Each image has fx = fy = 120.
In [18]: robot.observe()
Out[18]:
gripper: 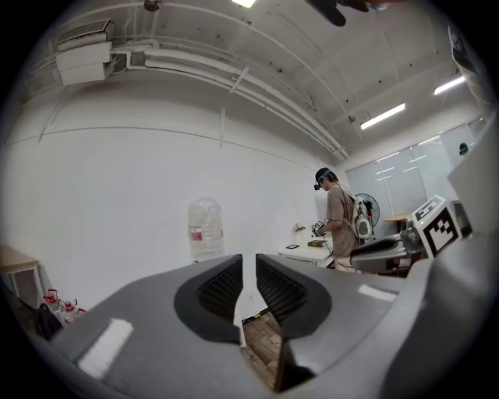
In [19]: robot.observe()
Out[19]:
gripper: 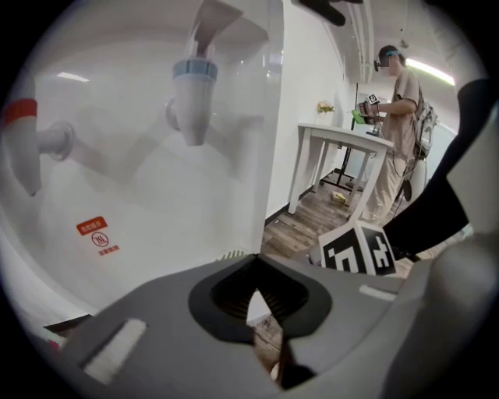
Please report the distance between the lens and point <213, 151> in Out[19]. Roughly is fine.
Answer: 0.11 meters
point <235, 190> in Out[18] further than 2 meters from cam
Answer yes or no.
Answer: No
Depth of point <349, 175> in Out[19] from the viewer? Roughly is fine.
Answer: 2.43 meters
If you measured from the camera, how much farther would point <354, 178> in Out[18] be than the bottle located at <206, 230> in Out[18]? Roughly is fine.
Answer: 2.09 meters
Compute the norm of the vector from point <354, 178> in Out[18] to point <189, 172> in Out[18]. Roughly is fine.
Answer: 4.14 meters
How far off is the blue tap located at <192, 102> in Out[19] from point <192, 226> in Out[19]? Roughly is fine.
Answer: 0.12 meters
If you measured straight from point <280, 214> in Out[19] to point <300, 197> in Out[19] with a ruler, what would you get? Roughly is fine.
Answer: 0.41 meters
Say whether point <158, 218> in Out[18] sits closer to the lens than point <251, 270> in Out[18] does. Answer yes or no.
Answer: Yes
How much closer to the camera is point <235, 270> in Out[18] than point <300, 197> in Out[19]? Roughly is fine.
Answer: 1.17 meters
